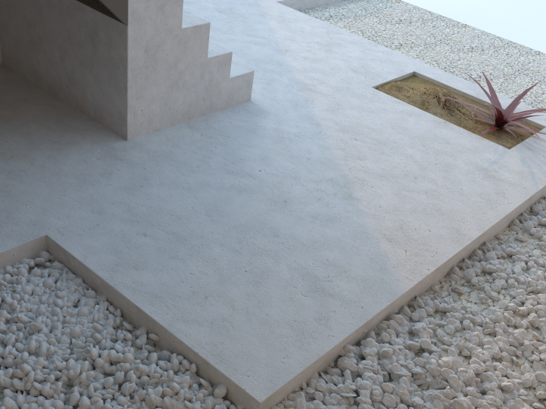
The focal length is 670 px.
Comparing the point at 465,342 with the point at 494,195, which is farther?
the point at 494,195

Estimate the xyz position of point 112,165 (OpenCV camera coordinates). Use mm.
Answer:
(-775, -184, 3259)

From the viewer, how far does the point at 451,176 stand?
145 inches

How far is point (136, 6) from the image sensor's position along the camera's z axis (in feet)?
10.4

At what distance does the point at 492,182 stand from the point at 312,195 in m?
1.07

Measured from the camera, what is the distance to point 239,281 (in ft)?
8.67

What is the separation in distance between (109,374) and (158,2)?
5.97 feet

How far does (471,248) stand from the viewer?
320 centimetres

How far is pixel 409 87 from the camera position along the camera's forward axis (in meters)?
4.64

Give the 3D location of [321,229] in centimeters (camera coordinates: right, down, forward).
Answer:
(22, 12, 304)

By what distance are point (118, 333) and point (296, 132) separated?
5.96 ft

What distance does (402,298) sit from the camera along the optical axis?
108 inches

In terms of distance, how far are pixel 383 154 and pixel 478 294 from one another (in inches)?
42.8

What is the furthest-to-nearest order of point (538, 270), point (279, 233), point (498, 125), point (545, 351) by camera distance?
point (498, 125) → point (538, 270) → point (279, 233) → point (545, 351)

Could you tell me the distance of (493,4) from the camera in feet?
32.6

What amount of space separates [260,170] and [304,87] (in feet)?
3.82

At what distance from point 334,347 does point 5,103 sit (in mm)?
2314

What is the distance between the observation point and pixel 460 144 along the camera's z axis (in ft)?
13.2

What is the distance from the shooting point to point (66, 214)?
2.86 metres

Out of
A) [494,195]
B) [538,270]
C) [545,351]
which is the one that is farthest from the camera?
[494,195]

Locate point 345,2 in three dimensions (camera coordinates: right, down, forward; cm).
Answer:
(68, -187, 658)

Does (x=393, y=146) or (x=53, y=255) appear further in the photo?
(x=393, y=146)

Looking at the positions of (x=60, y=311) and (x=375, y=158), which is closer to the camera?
(x=60, y=311)
